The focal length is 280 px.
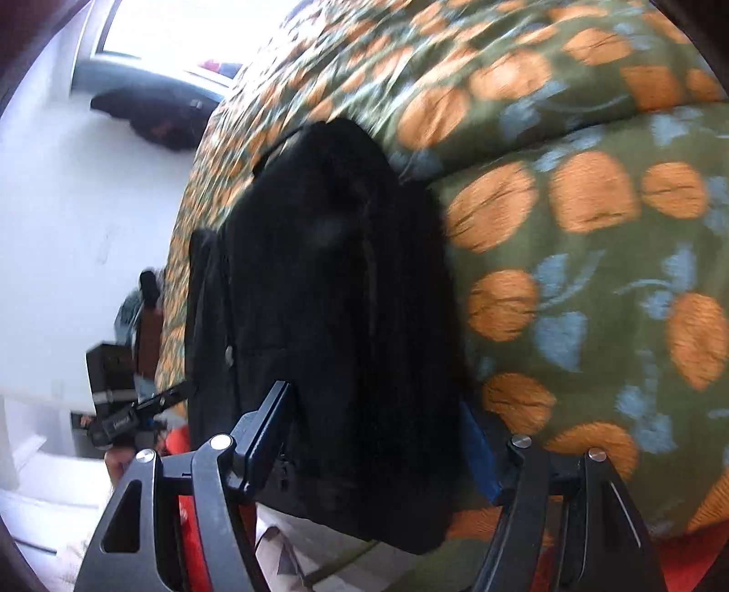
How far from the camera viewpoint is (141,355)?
1.247 meters

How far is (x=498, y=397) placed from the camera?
0.091 metres

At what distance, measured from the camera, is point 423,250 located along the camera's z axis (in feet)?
0.364

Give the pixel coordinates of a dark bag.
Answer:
(151, 119)

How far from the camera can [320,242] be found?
0.108 m

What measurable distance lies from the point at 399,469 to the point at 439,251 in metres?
0.088

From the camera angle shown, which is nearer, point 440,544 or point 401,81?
point 440,544

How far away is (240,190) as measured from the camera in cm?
34.2

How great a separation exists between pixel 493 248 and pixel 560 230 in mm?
28

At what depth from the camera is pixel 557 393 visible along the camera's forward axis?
0.075m

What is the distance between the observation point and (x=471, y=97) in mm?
105

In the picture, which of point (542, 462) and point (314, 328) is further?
point (314, 328)

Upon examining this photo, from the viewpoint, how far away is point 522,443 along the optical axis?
0.065 meters

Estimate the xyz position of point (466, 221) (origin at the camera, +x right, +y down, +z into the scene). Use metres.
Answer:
(0.041, -0.038, 0.109)

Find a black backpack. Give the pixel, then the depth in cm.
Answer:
(328, 283), 10.6 cm

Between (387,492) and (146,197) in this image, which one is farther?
(146,197)

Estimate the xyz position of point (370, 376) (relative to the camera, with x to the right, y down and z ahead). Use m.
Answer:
(0.000, 0.023, 0.102)

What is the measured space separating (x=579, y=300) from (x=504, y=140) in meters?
0.080

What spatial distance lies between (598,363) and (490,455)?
4.5 centimetres
